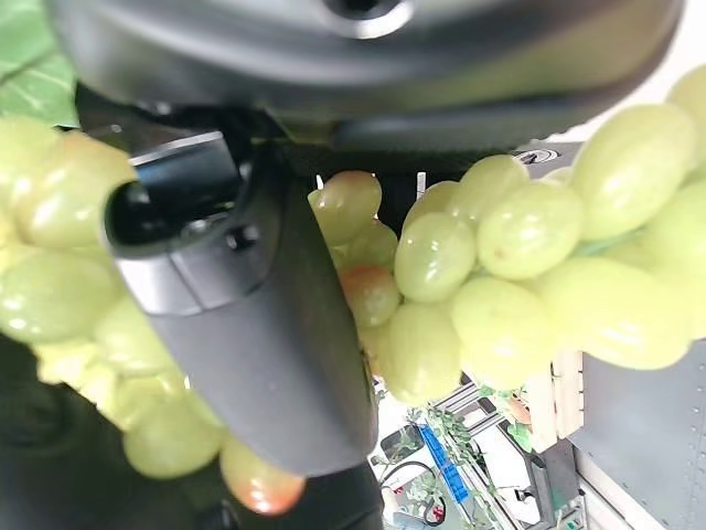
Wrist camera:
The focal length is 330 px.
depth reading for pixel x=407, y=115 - 54 millimeters
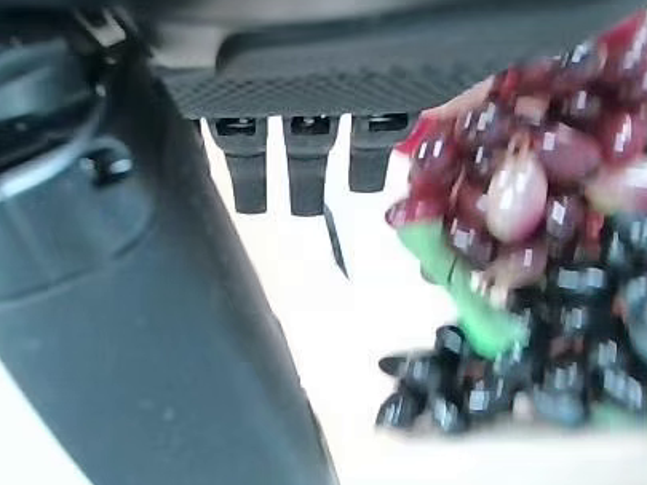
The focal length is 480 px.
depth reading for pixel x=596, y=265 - 178 millimeters
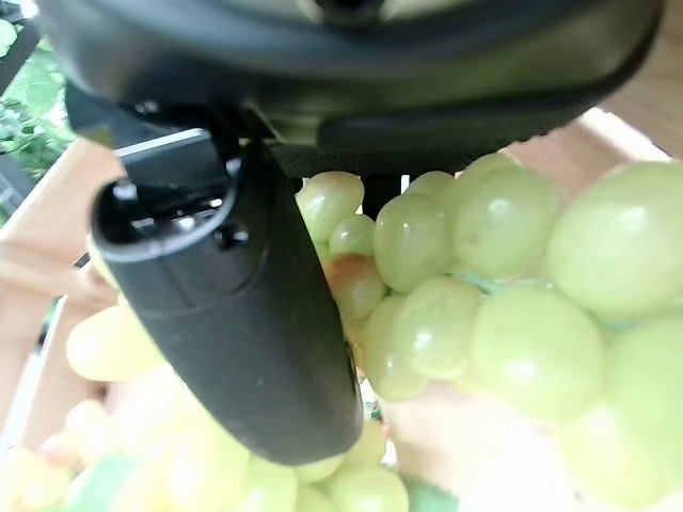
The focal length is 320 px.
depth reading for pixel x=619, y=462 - 61 millimeters
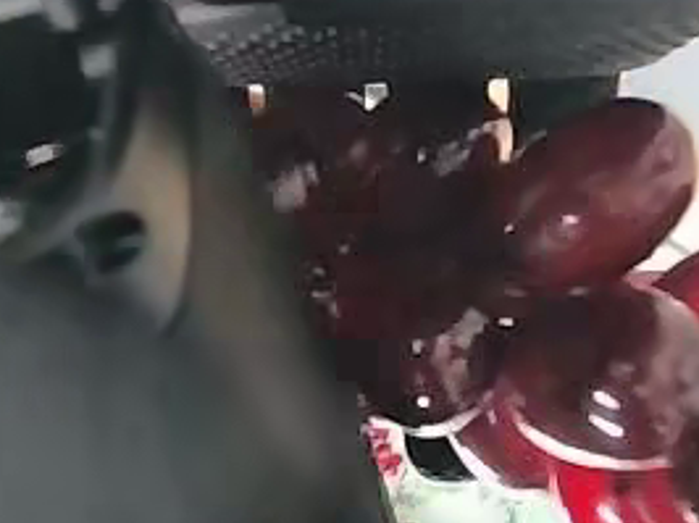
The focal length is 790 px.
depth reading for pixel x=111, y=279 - 55 millimeters
